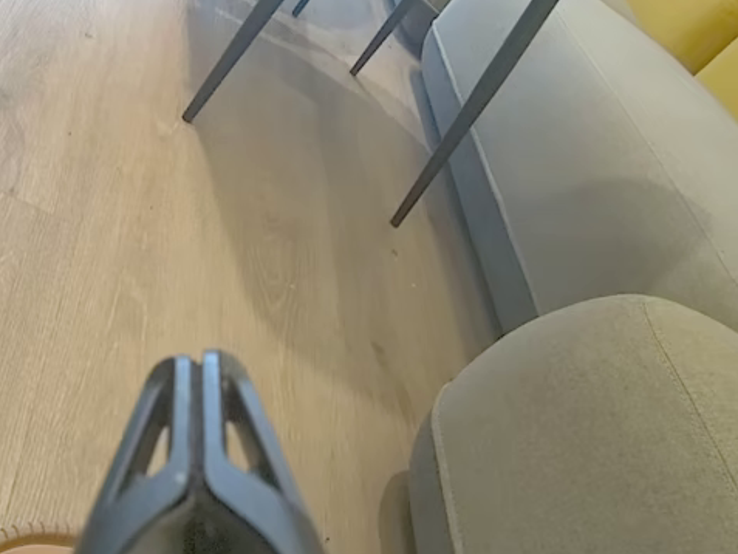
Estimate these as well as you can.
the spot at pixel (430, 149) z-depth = 1.59 meters.
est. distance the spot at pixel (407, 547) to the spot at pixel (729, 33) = 1.70 meters.
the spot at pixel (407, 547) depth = 0.81 meters.
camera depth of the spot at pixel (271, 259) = 0.98 meters.
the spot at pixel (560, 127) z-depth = 1.27 meters.
